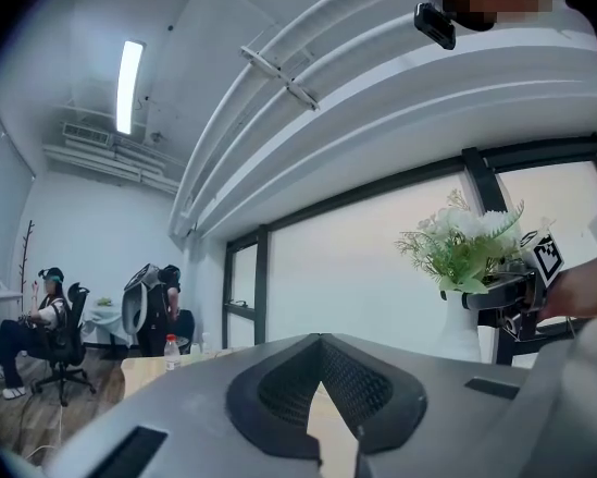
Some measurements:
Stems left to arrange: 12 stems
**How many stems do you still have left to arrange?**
I have 12 stems left to arrange.

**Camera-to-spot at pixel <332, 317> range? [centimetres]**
Approximately 97.8 cm.

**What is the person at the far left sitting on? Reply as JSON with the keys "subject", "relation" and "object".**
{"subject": "person at the far left", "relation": "on", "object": "black office chair"}

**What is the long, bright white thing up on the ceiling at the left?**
A ceiling light.

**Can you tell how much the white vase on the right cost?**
No, the photo can't show its price.

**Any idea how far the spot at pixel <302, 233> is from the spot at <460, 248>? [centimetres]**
They're about 120.9 cm apart.

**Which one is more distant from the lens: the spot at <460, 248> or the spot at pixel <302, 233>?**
The spot at pixel <302, 233> is the farther one.

